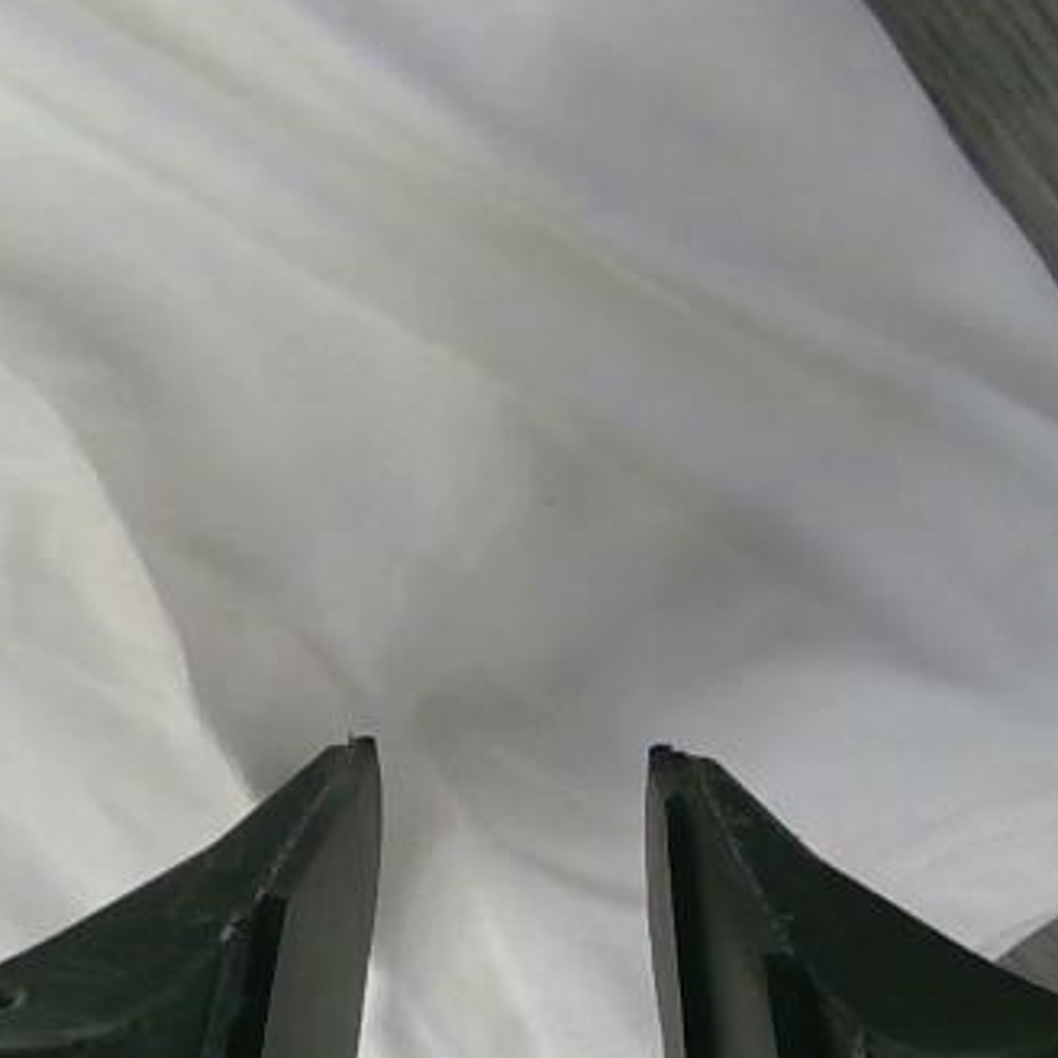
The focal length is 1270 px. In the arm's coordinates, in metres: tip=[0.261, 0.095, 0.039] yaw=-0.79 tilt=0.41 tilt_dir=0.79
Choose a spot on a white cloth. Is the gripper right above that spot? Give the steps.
White cloth: pixel (130, 330)
Where the gripper would land: (520, 685)
Error right in the picture ≈ -0.047 m
Error up in the picture ≈ 0.048 m
Picture right, in the arm's axes = (cos(yaw), sin(yaw)) = (cos(-0.79), sin(-0.79)) = (0.704, -0.710)
Picture up, in the arm's axes = (-sin(yaw), cos(yaw)) = (0.710, 0.704)
Move = error right × picture right + error up × picture up = -0.047 × (0.704, -0.710) + 0.048 × (0.710, 0.704) = (0.001, 0.067) m
Target = tip + move = (0.261, 0.095) + (0.001, 0.067) = (0.262, 0.162) m
Distance to move = √(0.001² + 0.067²) = 0.067 m
Lined up (within 0.02 m)? 0.067 ≥ 0.02, so no
